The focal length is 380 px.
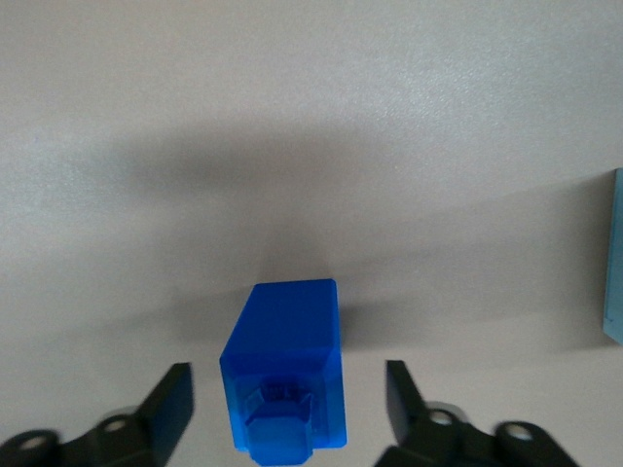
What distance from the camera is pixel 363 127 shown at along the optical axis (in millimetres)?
186

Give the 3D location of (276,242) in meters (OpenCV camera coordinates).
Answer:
(-0.021, 0.005, 0.202)

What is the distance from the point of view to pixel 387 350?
216 millimetres

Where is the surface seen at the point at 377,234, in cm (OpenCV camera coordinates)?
(3.2, 0.0, 19.9)

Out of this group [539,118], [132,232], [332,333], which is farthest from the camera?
[132,232]

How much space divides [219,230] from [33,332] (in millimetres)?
131

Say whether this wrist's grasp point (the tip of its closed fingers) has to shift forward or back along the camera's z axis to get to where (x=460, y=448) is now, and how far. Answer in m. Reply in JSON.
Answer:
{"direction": "back", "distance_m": 0.066}

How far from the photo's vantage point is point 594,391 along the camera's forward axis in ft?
0.716

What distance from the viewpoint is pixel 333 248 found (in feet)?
0.661

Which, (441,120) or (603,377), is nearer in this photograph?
(441,120)

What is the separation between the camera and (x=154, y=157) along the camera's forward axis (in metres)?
0.192

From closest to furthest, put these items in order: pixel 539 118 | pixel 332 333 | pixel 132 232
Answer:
pixel 332 333 → pixel 539 118 → pixel 132 232

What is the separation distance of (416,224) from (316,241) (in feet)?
0.174

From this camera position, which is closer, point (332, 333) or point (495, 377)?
point (332, 333)

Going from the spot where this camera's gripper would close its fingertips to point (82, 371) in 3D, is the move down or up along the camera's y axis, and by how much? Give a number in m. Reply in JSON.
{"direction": "down", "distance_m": 0.030}

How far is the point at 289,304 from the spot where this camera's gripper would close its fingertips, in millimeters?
34

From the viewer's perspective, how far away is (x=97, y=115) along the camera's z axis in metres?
0.187

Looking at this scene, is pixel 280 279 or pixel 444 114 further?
pixel 280 279

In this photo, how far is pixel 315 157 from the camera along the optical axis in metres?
0.190

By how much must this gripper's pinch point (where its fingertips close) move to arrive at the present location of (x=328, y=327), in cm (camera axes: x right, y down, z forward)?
(1.5, -1.4, 0.3)

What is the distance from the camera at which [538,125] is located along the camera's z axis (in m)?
0.183

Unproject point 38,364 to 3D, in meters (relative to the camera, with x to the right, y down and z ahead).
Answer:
(-0.168, 0.079, 0.225)

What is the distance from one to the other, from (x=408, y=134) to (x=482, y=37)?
0.180 feet

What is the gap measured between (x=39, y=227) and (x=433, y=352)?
23.1 cm

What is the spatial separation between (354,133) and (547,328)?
15.3 cm

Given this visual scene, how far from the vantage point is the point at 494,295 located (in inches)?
8.09

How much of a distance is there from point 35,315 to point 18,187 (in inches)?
2.96
